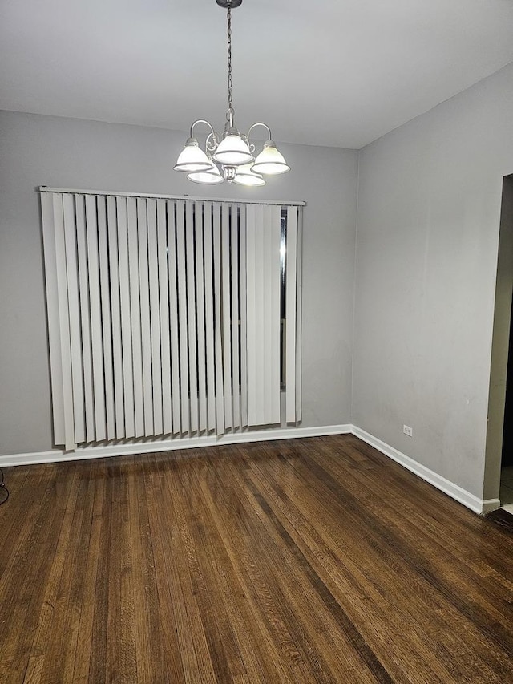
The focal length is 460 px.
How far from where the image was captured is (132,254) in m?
4.01

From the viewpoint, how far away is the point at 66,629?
2.06 meters

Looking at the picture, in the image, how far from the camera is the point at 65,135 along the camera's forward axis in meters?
3.78

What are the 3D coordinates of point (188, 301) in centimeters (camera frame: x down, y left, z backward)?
(-37, 62, -420)

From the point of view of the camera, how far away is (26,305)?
12.6 ft

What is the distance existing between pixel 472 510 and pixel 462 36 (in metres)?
2.93

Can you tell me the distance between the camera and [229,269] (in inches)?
169

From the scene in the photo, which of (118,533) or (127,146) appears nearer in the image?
(118,533)

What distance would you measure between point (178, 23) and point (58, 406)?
9.96ft

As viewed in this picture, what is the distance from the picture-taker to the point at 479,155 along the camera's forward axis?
10.0ft

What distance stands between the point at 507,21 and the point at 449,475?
2849 millimetres

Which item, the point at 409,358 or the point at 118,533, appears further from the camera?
the point at 409,358

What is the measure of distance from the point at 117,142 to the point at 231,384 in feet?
7.80

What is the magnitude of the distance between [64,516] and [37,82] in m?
2.94

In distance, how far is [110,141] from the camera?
153 inches

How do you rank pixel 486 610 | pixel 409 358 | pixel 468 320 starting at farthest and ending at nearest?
pixel 409 358 → pixel 468 320 → pixel 486 610

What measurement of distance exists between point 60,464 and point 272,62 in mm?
3521

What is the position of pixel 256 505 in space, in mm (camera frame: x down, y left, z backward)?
(1157, 3, -3234)

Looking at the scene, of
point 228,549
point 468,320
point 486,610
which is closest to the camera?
point 486,610

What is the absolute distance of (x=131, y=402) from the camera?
4.15 meters

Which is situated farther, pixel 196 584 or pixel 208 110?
pixel 208 110

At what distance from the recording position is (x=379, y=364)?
4332mm

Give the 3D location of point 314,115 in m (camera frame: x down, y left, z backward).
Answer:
(-1.82, -0.47, -3.68)
